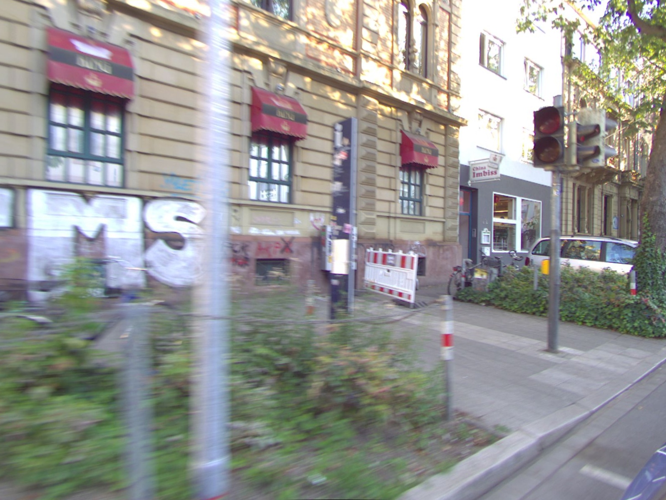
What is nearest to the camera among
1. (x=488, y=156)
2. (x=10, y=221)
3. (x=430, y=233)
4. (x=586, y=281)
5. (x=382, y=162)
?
(x=10, y=221)

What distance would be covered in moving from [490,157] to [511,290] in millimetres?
6274

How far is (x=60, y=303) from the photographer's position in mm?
2890

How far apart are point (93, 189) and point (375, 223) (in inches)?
258

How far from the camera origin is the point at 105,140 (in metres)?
7.06

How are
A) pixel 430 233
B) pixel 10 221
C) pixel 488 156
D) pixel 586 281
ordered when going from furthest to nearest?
pixel 488 156 > pixel 430 233 > pixel 586 281 > pixel 10 221

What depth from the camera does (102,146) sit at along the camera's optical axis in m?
7.04

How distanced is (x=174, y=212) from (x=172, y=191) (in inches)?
15.1

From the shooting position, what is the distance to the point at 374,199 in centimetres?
1078

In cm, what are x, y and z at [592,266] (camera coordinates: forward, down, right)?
(979, 39, 620)

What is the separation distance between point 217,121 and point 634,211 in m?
30.5

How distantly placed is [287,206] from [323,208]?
1059 millimetres

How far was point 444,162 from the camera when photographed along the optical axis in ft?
42.9

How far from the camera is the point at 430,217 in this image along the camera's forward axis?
12535 mm

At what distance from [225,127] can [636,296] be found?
7.58 meters

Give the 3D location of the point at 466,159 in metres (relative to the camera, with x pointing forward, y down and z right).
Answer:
(13.97, -2.95, 4.55)

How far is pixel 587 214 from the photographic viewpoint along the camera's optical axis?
68.0 feet

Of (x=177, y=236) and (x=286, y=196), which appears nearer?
(x=177, y=236)

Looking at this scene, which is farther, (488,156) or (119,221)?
(488,156)

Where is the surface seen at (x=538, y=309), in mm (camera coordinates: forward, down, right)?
(8070, 1126, 4030)

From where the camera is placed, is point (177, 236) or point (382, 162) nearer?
point (177, 236)

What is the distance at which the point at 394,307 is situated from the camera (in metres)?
8.27

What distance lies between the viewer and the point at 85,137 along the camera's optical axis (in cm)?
687
